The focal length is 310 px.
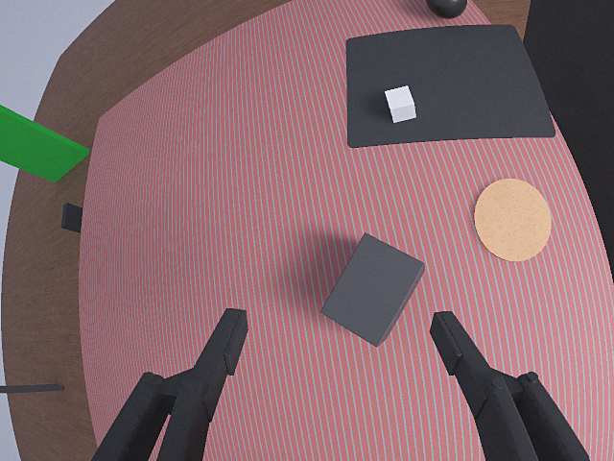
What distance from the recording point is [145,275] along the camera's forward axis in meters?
0.507

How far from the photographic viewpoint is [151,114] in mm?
620

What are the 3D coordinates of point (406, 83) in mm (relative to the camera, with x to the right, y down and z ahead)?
(144, -213, 400)

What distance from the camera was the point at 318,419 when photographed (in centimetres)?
34.2

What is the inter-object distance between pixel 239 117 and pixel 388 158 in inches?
10.63

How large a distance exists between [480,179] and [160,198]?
523mm

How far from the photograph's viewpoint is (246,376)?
39.2cm

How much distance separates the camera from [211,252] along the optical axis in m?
0.459

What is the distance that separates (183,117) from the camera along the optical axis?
566 mm

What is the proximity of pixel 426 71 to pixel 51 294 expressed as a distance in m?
2.678

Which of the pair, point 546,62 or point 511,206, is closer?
point 511,206

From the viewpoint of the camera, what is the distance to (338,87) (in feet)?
1.453

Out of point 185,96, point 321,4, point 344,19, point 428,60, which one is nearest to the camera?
point 428,60

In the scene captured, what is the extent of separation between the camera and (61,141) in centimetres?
171.7

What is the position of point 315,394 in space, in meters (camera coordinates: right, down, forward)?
(0.010, 0.205, 0.352)

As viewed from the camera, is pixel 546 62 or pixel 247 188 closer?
pixel 247 188

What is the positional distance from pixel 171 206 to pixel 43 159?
92.02 inches
